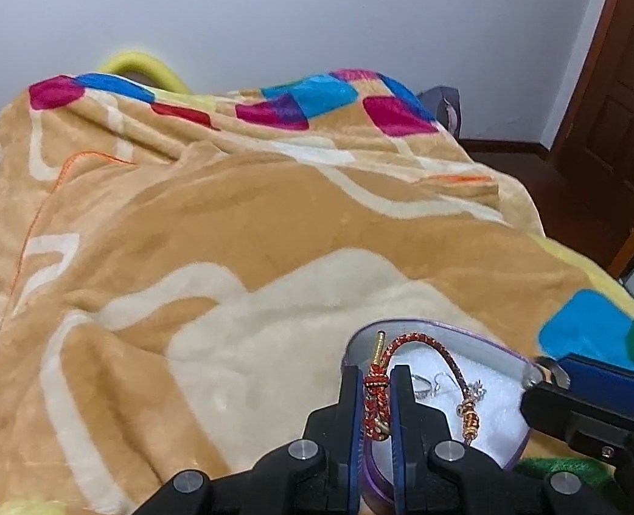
Q: Can you tell how far the surface at (106, 59) is from the camera, in centimetres?
A: It's about 99.1 centimetres away.
Q: How far into the scene is the surface at (343, 298), counting from the camera, in centimetres?
A: I'd estimate 23.1 centimetres.
Q: Depth check: is the surface at (611, 425) in front of the surface at (595, 2) from the camera's point of view?
A: yes
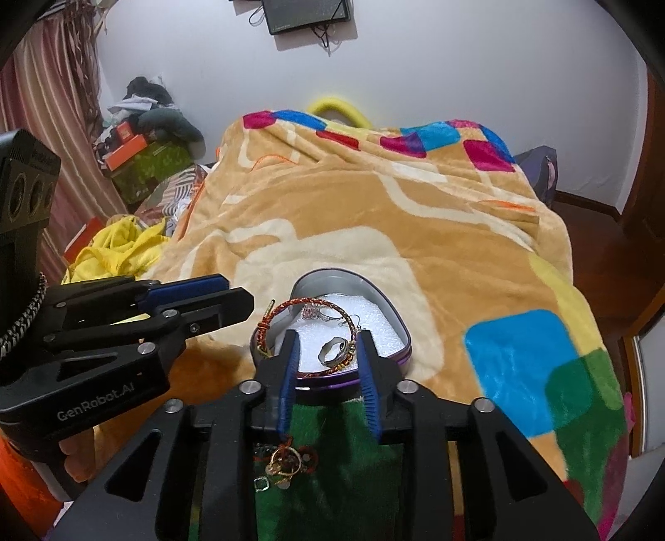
Q: Can you tell how far the surface at (306, 457) is from the camera, in centimetres?
A: It's about 12.7 centimetres away.
Q: How far into the scene is the surface at (326, 326), counting from the camera, in centimetres?
A: I'd estimate 17.9 centimetres.
Q: Depth check: is the surface at (538, 209) in front of the surface at (417, 344) from the camera's point of view?
A: no
